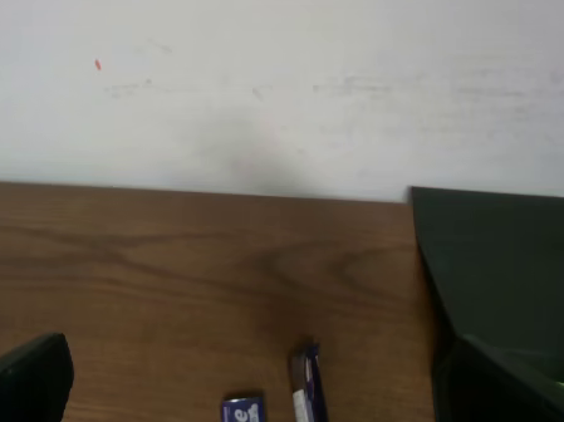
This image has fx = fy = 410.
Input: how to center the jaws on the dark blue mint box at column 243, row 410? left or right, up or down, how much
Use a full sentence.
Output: Aligning the claw with the dark blue mint box in the gripper's own frame takes 1.1 centimeters left and 24.7 centimeters down.
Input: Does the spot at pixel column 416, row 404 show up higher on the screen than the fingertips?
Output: No.
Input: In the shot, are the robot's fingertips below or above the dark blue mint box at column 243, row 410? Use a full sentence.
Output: In the shot, the robot's fingertips are above the dark blue mint box at column 243, row 410.
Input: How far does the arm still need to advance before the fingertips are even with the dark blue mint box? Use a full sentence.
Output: Along the tool axis, the dark blue mint box sits beyond the tool tip by 17.7 centimeters.
